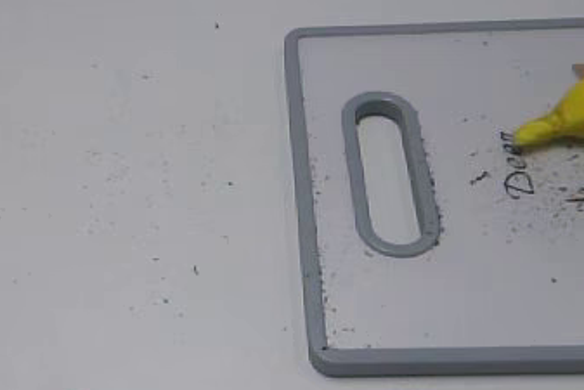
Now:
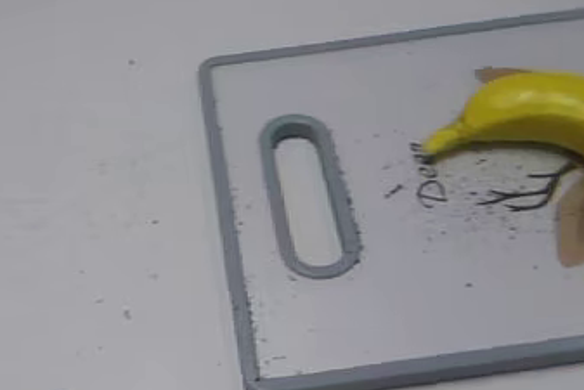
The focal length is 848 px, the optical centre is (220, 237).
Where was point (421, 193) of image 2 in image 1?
[508, 183]
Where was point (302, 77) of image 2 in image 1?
[392, 56]
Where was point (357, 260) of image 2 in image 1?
[437, 242]
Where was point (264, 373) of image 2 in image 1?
[331, 343]
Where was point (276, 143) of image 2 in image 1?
[359, 118]
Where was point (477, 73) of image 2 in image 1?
[575, 68]
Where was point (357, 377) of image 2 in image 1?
[429, 358]
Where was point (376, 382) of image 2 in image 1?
[450, 366]
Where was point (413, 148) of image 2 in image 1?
[502, 137]
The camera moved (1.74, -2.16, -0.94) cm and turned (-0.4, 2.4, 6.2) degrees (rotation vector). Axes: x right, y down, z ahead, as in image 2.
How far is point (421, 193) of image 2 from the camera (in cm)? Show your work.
In image 1: (508, 183)
Lens distortion: small
With the camera's turn undone = (508, 183) rotated by (0.4, -2.4, -6.2) degrees = (461, 149)
Parallax in y = 149 - 193 = -44 px
Pixels from centre = 149 - 237 = -88 px
Depth = (focal length * move down - pixels from centre * move ahead) / parallax = (848 * (-2.16) - (-88) * (-0.94)) / (-44) = (-1831.68 - 82.72) / (-44) = -1914.4 / (-44) = 43.5 cm
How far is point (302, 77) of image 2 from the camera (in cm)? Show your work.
In image 1: (392, 56)
Lens distortion: small
With the camera's turn undone = (392, 56) rotated by (0.4, -2.4, -6.2) degrees = (335, 36)
Parallax in y = 36 - 77 = -41 px
Pixels from centre = 36 - 237 = -201 px
Depth = (focal length * move down - pixels from centre * move ahead) / parallax = (848 * (-2.16) - (-201) * (-0.94)) / (-41) = (-1831.68 - 188.94) / (-41) = -2020.62 / (-41) = 49.3 cm
